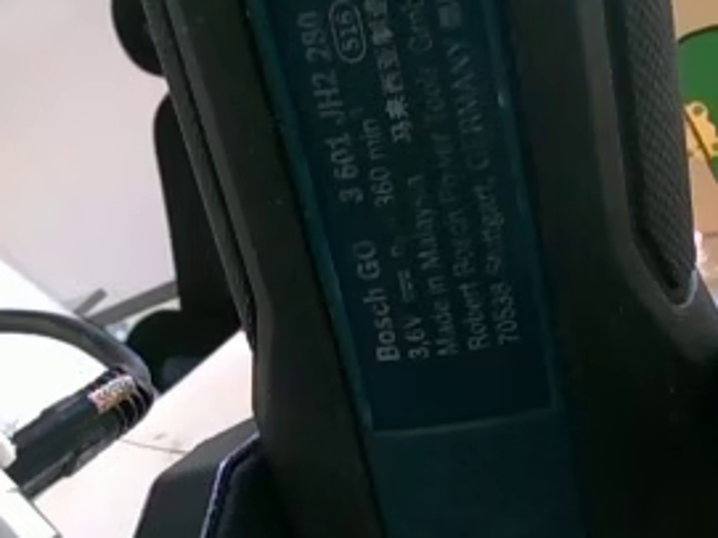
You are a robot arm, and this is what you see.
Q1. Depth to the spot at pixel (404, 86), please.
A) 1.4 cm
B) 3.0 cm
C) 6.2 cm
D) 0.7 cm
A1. C)

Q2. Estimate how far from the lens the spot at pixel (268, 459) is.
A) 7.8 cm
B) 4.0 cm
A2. A)

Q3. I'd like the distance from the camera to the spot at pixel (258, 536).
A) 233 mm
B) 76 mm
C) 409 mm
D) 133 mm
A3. B)

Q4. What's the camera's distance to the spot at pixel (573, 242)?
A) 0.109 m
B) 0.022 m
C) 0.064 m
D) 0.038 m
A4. C)

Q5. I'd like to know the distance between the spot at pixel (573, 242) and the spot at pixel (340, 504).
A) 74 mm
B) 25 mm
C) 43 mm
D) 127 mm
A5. B)

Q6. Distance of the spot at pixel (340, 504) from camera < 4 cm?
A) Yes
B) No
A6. B)

